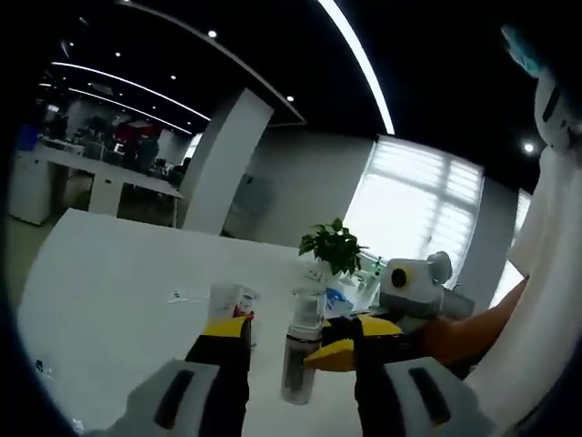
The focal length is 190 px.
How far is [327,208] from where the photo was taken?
8.959 ft

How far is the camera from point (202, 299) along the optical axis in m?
0.469

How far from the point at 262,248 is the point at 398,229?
1.793 meters

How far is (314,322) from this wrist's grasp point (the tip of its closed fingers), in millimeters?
34

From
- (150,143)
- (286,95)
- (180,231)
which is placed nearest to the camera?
(180,231)

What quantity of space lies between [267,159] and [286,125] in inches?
30.84

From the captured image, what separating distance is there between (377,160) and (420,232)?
3.880 feet

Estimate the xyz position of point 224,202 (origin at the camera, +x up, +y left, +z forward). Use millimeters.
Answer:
(432, 1146, 2742)

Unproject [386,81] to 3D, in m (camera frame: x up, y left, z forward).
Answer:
(1.749, -1.011, 1.568)

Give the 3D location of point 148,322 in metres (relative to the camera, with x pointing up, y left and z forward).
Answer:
(-0.195, 0.321, 0.279)

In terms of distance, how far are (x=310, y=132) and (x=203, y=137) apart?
1846 mm

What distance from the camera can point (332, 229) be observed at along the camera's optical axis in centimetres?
121.8

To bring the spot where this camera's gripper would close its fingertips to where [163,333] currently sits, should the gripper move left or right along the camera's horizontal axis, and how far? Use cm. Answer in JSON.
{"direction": "left", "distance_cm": 27.9}

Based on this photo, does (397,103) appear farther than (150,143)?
No

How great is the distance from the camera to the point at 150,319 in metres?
0.292

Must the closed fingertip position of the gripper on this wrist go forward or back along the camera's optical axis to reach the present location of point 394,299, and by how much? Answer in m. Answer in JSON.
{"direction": "forward", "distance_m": 0.071}

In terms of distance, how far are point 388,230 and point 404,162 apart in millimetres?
1007

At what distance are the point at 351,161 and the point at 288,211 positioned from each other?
4.098 feet

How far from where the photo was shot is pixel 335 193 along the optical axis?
270.6 centimetres

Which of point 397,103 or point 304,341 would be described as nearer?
point 304,341

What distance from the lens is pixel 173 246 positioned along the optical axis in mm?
689

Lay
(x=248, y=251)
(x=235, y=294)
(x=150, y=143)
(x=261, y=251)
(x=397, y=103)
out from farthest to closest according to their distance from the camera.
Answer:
(x=150, y=143) > (x=397, y=103) > (x=261, y=251) > (x=248, y=251) > (x=235, y=294)

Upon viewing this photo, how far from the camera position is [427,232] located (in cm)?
202.0

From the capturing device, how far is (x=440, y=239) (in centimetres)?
191.8

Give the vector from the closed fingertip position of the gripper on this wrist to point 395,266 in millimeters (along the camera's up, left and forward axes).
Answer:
(10, -112, 75)

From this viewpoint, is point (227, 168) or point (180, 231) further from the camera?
point (227, 168)

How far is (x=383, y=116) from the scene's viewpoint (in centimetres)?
184.6
